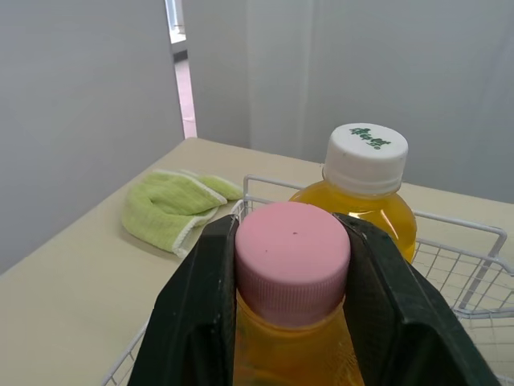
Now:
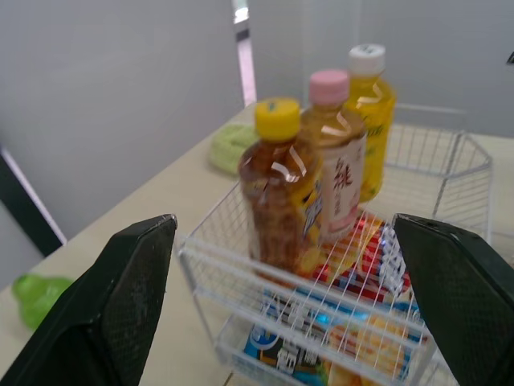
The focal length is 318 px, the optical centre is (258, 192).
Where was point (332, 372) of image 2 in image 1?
out of view
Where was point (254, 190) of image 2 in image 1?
moved
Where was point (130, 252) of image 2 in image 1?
on the gripper
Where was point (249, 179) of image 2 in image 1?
moved
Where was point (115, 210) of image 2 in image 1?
out of view
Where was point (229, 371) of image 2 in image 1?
out of view
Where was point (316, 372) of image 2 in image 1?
out of view
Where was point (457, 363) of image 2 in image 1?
on the gripper
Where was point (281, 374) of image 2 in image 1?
out of view
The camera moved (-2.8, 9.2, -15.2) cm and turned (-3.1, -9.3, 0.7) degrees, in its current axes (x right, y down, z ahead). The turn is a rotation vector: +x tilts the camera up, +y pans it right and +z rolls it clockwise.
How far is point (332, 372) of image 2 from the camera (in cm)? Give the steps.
Same point in image 1: out of view, so can't triangulate
Depth ≈ 28.5 cm
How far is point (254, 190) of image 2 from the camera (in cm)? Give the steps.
Same point in image 1: it moved, so can't triangulate
Depth ≈ 21.4 cm
